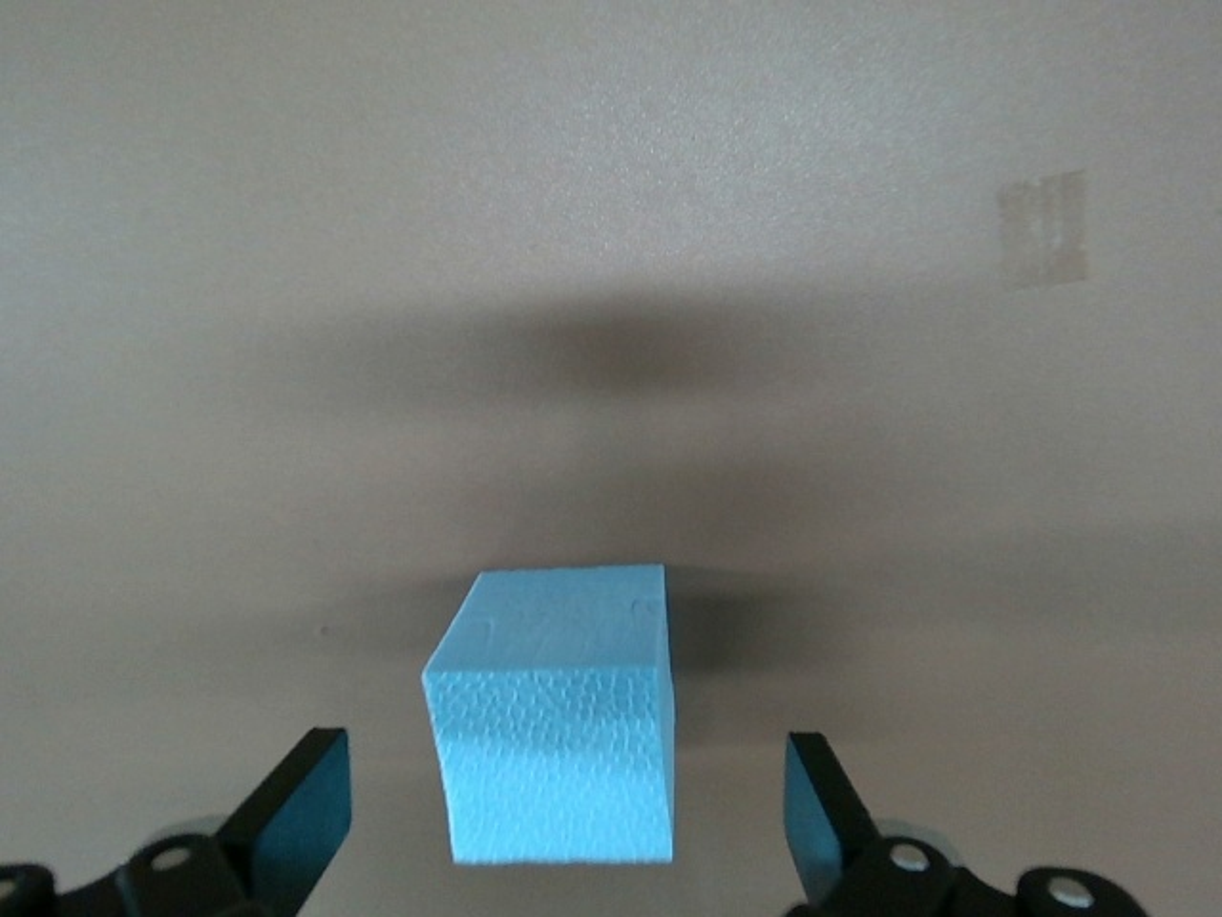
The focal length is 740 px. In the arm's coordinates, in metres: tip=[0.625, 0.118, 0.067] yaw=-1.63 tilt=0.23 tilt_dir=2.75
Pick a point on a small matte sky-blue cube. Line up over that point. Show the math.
Small matte sky-blue cube: pixel (548, 696)
Where the gripper would land: (580, 697)
Error right in the picture ~ -0.008 m
Error up in the picture ~ 0.000 m
Picture right, in the arm's axes = (cos(yaw), sin(yaw)) = (cos(-1.63), sin(-1.63)) = (-0.059, -0.998)
Picture up, in the arm's axes = (-sin(yaw), cos(yaw)) = (0.998, -0.059)
Move = error right * picture right + error up * picture up = -0.008 * (-0.059, -0.998) + 0.000 * (0.998, -0.059) = (0.000, 0.008) m
Goal = tip + move = (0.625, 0.118) + (0.000, 0.008) = (0.625, 0.126) m
Distance to move = sqrt(0.000**2 + 0.008**2) = 0.008 m
Lined up already (within 0.02 m)? 0.008 < 0.02, so yes
